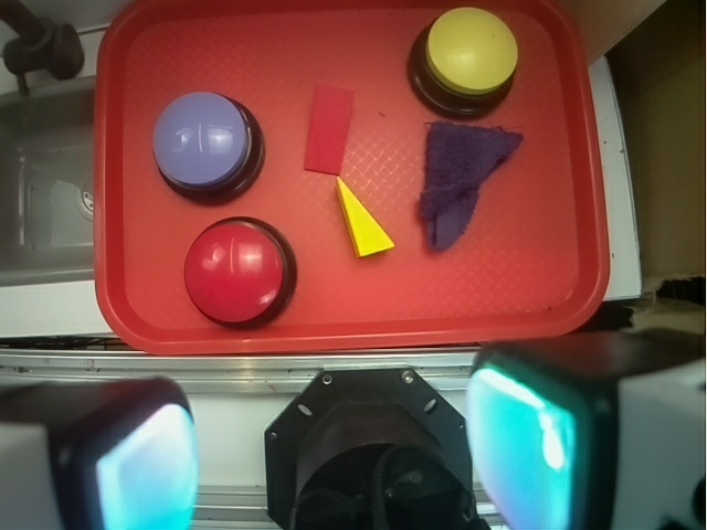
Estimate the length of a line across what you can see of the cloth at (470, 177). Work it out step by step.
Physical span: about 8.5 cm
Opposite edges: (464, 231), (476, 126)
Apparent span = sqrt((476 - 464)^2 + (231 - 126)^2) = 106 px
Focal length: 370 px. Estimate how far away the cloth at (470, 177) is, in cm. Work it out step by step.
Depth = focal length * physical span / apparent span = 370 * 8.5 / 106 = 29.7 cm
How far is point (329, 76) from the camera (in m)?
0.30
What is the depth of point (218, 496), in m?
0.28
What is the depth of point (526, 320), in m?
0.29
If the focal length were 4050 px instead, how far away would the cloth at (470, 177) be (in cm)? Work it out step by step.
Depth = focal length * physical span / apparent span = 4050 * 8.5 / 106 = 324.8 cm
